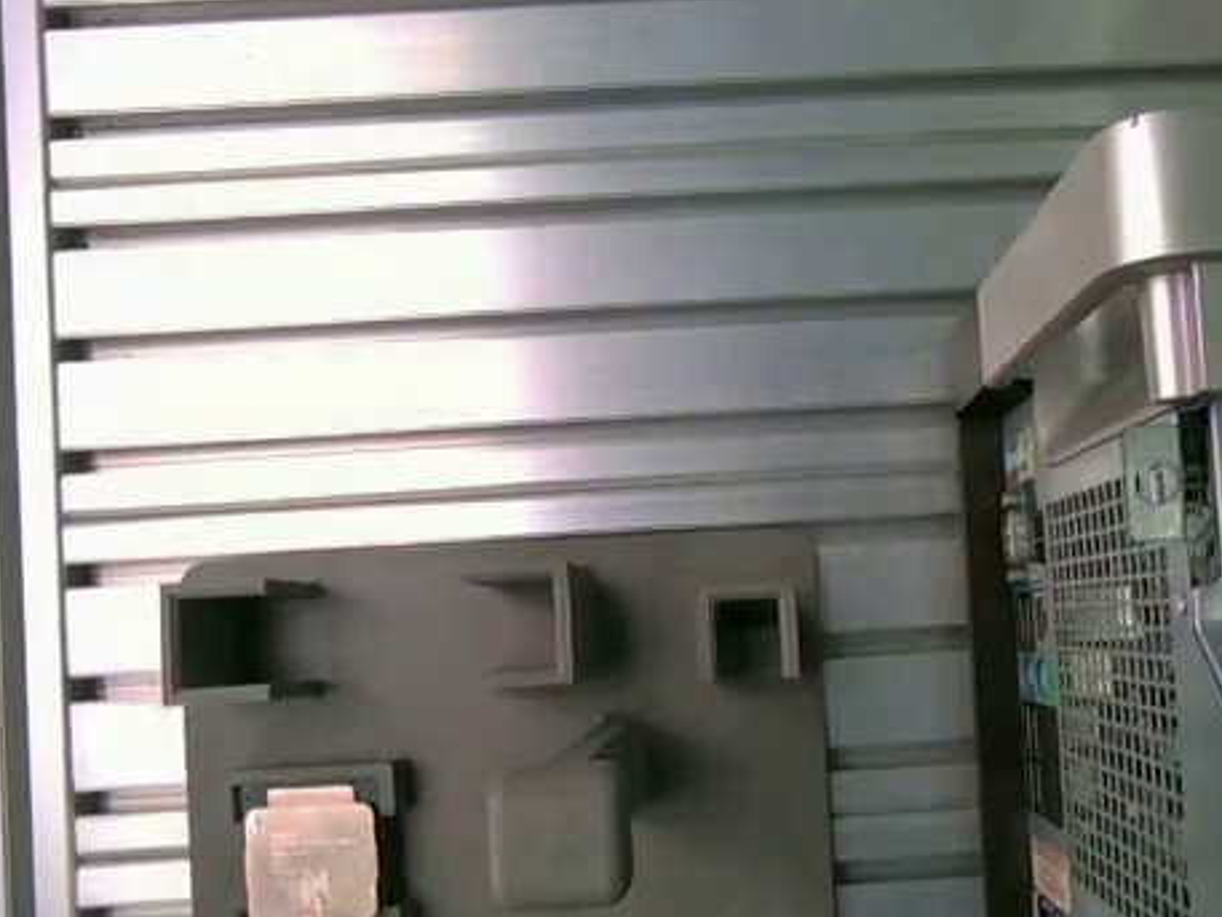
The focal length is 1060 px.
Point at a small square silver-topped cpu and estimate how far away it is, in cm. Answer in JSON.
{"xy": [311, 843], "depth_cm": 34.5}
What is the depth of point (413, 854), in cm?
36.0
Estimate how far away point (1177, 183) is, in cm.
20.6
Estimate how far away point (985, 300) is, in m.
0.31
